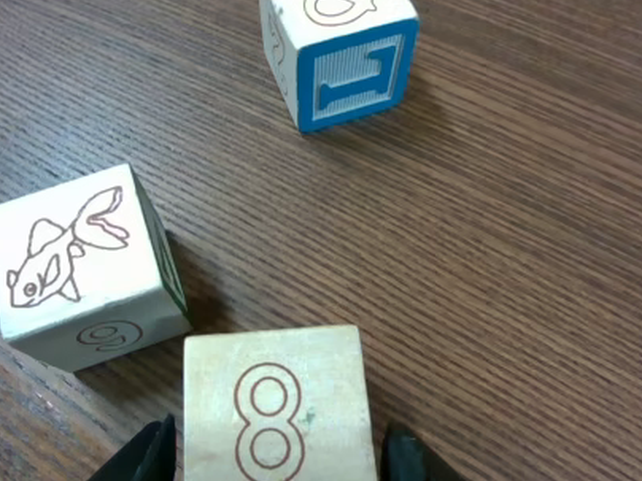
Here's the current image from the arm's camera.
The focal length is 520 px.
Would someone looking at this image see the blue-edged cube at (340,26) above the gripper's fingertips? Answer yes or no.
Yes.
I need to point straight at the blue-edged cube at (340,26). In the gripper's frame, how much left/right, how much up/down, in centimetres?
The gripper should go 1.4 cm right and 7.1 cm up.
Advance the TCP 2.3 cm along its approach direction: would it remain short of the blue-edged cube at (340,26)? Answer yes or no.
yes
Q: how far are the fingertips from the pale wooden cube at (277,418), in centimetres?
1.6 cm in a straight line.
